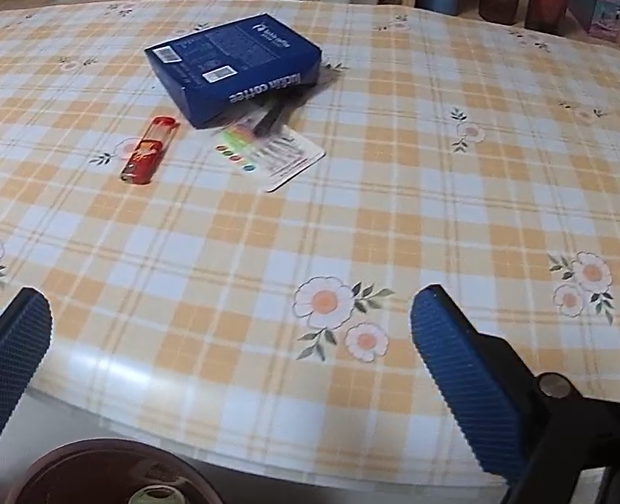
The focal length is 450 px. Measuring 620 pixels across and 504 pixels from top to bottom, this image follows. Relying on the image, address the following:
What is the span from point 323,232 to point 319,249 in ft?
0.051

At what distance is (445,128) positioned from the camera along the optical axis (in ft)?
1.339

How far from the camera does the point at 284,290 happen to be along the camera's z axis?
299 mm

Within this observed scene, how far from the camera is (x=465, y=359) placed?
3.61 inches

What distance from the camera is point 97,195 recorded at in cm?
34.5

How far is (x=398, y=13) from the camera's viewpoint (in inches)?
22.43

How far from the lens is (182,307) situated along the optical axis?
0.945ft

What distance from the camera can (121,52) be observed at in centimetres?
49.9

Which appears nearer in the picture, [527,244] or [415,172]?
[527,244]

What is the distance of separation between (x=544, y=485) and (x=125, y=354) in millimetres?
258

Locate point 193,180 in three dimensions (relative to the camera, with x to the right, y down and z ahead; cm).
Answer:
(-9.5, -5.8, 35.9)

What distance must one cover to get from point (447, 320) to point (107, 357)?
0.230 metres

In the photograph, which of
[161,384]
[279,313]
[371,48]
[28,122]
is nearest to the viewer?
[161,384]

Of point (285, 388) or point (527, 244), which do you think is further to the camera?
point (527, 244)

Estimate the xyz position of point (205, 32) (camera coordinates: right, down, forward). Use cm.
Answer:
(-11.0, -23.8, 44.2)

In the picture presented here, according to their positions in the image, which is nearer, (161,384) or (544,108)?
(161,384)

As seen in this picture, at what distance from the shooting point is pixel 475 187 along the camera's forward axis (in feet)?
1.187

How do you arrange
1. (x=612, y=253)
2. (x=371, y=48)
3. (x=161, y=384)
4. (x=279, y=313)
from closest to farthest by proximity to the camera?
1. (x=161, y=384)
2. (x=279, y=313)
3. (x=612, y=253)
4. (x=371, y=48)

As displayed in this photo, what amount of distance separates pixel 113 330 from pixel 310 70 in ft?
0.984

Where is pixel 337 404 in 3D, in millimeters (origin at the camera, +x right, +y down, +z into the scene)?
(18, 89, 254)

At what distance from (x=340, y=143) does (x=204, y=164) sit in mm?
120

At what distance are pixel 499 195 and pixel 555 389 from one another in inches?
12.21

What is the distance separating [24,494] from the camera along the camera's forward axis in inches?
15.10
